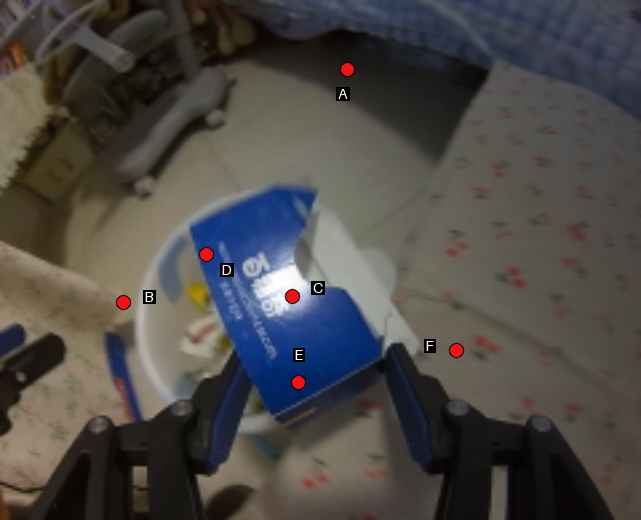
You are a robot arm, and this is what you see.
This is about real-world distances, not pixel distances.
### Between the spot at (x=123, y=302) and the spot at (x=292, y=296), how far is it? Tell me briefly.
Looks like 74.0 centimeters.

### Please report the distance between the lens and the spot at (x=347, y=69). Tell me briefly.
84.0 centimeters or so.

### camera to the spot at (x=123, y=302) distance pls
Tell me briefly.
About 62.1 centimeters from the camera.

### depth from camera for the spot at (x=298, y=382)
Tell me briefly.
9.4 centimeters, roughly.

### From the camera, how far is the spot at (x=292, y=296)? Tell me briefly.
The camera is 10.5 centimeters from the spot at (x=292, y=296).

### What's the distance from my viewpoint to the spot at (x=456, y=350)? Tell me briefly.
The camera is 11.9 centimeters from the spot at (x=456, y=350).

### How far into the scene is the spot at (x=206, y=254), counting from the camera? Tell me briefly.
I'd say 11.0 centimeters.

